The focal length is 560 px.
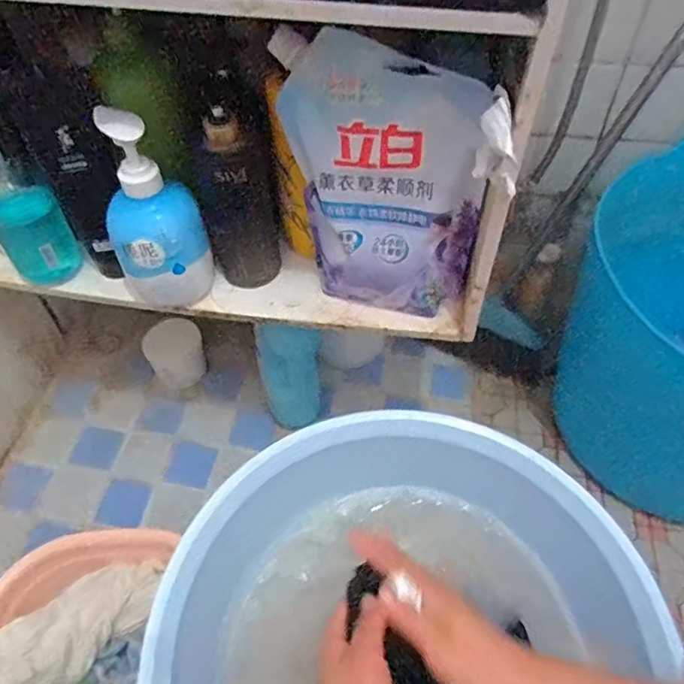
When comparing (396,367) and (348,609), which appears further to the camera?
(396,367)

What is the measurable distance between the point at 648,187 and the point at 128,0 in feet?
2.425

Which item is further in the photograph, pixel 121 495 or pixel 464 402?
pixel 464 402

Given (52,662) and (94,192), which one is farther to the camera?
(52,662)

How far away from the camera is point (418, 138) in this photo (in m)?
0.454

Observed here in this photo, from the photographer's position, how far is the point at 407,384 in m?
0.958

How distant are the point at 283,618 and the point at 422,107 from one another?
0.466 metres

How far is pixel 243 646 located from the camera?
496mm

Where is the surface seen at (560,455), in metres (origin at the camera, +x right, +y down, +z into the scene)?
(0.343, 0.179, 0.876)

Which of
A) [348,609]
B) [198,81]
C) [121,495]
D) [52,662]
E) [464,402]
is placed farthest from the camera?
[464,402]

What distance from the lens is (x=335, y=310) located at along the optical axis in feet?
1.941

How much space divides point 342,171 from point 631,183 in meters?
0.544

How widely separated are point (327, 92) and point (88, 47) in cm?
20.1

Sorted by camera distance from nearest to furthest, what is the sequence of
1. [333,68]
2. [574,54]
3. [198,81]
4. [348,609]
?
[348,609] < [333,68] < [198,81] < [574,54]

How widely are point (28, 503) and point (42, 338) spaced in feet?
0.835

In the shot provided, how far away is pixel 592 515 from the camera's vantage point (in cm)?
48.3

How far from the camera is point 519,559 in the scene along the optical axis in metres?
0.538

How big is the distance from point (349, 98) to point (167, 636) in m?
0.440

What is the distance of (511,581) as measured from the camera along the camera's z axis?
21.03 inches

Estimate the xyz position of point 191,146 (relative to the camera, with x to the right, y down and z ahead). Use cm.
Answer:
(-14.2, -18.4, 52.6)

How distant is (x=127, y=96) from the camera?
488 millimetres

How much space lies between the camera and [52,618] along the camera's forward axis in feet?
2.011

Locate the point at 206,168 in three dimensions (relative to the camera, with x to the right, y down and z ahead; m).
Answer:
(-0.131, -0.167, 0.537)
